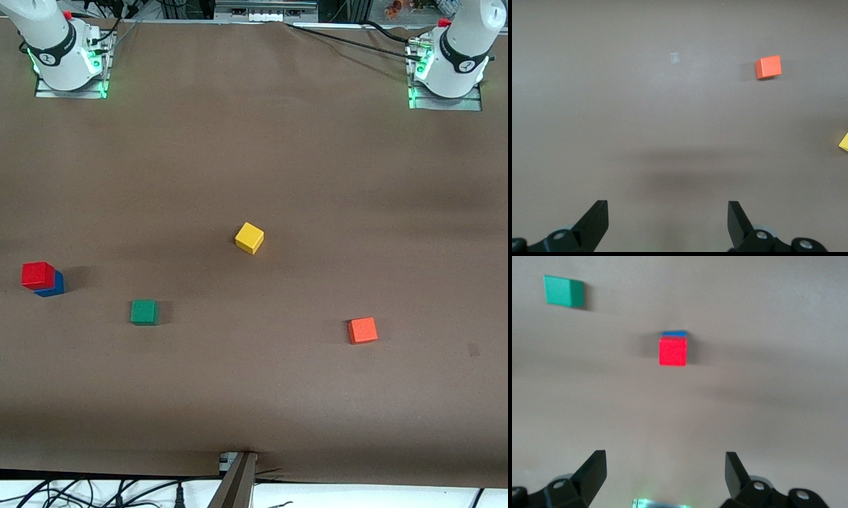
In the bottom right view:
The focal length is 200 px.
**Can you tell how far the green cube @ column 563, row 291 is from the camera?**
about 37.7 cm

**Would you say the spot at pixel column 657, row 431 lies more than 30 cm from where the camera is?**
yes

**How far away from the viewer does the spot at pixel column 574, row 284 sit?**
about 38.6 cm

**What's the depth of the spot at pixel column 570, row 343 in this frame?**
about 46.4 cm

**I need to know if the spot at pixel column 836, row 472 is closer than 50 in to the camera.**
yes

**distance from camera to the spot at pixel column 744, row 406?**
about 51.2 cm

